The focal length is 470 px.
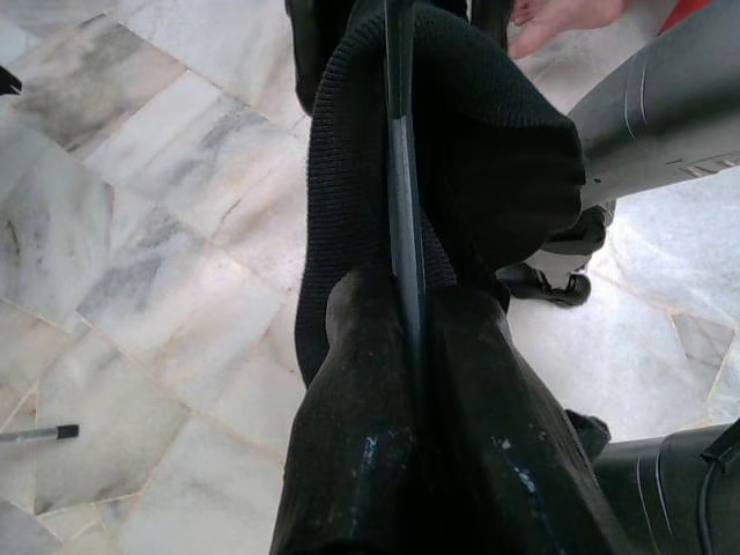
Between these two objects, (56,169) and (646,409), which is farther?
(56,169)

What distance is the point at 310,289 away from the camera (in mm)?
119

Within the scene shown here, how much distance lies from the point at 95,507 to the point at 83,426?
148 mm

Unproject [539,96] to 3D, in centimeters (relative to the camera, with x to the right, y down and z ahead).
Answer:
(4.0, -4.4, 11.5)

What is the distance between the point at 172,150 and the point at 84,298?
35.7 cm

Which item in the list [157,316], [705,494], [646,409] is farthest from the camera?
[157,316]

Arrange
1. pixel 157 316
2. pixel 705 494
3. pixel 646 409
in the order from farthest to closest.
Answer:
pixel 157 316
pixel 646 409
pixel 705 494

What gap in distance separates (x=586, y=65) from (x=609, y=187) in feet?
2.345

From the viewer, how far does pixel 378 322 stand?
0.072m

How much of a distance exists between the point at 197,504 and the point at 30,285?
582 mm

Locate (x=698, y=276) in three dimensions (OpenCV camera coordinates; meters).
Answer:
(0.571, 0.002, 0.825)

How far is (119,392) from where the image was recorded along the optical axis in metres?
0.898

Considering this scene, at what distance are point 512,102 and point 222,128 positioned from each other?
1003 millimetres

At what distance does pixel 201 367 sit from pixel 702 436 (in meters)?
0.808

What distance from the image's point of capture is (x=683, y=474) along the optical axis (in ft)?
0.870

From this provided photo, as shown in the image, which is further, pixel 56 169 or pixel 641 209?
pixel 56 169

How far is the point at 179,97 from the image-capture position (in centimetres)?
103.8

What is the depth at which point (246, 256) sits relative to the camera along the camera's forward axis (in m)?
0.928

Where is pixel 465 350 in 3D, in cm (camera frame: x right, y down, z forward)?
(1.3, 1.1, 6.6)

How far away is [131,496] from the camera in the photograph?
0.849 meters

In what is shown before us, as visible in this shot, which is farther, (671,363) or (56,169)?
(56,169)

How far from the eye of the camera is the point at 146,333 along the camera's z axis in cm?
91.8

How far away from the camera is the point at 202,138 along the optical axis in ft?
3.301
